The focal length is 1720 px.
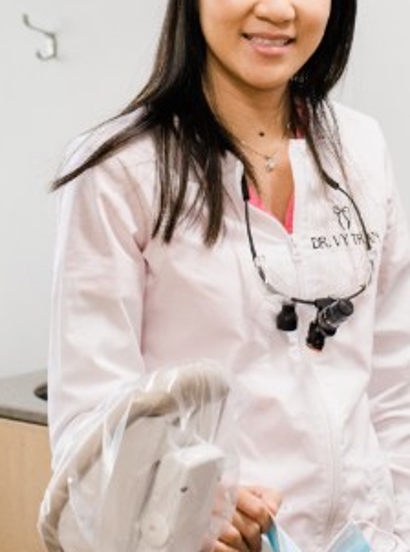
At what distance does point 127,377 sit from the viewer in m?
1.68

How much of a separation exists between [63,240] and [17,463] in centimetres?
127

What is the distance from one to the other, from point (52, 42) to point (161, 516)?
85.5 inches

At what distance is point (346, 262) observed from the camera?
1.83 meters

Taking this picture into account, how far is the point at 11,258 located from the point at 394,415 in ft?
5.51

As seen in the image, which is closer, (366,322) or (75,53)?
(366,322)

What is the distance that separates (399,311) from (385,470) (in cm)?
20

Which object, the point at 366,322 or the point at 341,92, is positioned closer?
the point at 366,322

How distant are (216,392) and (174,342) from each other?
0.38 meters

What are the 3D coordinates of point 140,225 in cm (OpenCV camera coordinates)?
(-7, -5, 173)

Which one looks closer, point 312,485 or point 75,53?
point 312,485

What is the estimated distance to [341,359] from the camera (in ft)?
5.90

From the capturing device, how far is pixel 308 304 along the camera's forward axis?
177 centimetres

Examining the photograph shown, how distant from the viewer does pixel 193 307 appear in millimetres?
1725

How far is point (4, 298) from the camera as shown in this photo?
355cm

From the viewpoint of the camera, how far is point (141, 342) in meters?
1.75

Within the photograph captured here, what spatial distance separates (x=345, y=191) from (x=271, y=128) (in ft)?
0.35

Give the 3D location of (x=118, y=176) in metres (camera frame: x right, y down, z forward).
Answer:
(-0.09, -0.10, 1.73)

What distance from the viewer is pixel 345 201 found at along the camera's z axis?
6.12 feet

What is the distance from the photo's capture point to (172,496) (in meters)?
1.29

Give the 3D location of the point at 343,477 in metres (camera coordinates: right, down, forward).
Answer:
(0.14, 0.21, 1.76)
